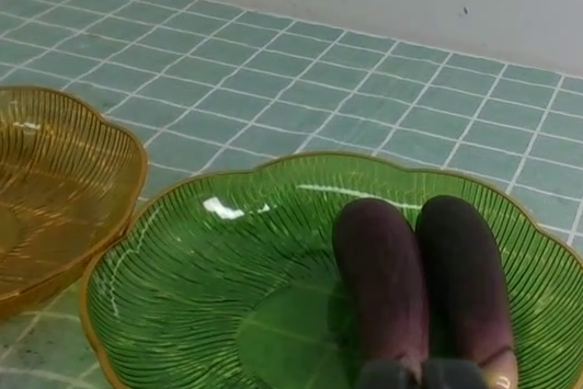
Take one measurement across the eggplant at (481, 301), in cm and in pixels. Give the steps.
Actual size ≈ 3.6 cm
Endpoints: (438, 311), (508, 296)
Apparent size = √((508 − 438)² + (311 − 296)²) = 72 px
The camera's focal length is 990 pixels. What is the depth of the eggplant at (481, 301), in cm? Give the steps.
Distance = focal length × actual size ÷ apparent size = 990 × 3.6 ÷ 72 = 49.5 cm
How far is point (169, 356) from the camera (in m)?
0.49
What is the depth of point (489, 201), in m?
0.58
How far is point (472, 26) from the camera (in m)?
0.86
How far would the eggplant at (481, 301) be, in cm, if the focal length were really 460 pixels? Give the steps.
Distance = focal length × actual size ÷ apparent size = 460 × 3.6 ÷ 72 = 23.0 cm
